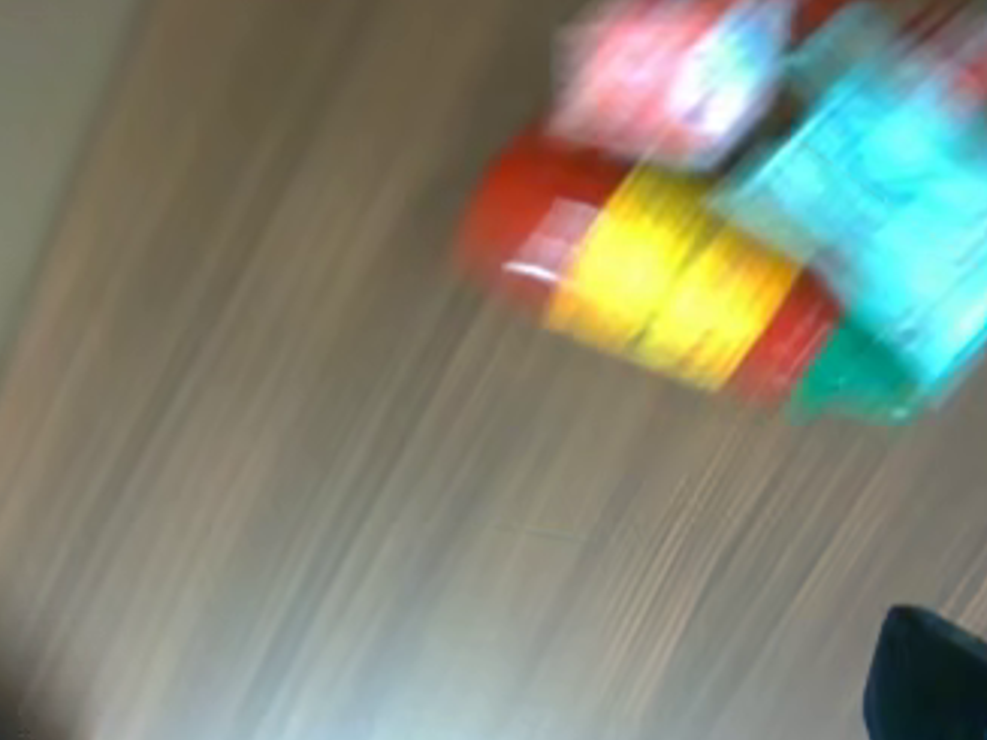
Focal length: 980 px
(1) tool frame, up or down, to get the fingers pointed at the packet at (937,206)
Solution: Down.
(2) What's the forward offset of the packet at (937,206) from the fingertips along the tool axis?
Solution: Roughly 266 mm.
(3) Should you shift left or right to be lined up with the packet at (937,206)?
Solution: Right.
